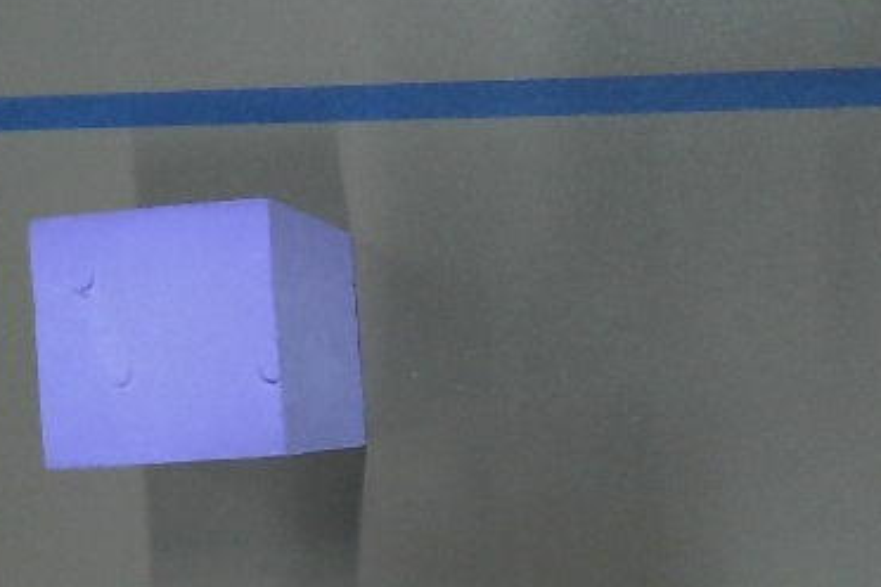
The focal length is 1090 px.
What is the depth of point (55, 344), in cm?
26.3
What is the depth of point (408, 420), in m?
0.312
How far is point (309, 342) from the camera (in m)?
0.274
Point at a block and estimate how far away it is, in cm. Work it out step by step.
Pixel: (197, 327)
Endpoints: (35, 343), (357, 320)
Span in pixels = sqrt((357 - 35)^2 + (343 - 320)^2) = 323 px
True span: about 8.2 cm
Depth = focal length * true span / span in pixels = 1090 * 8.2 / 323 = 27.7 cm
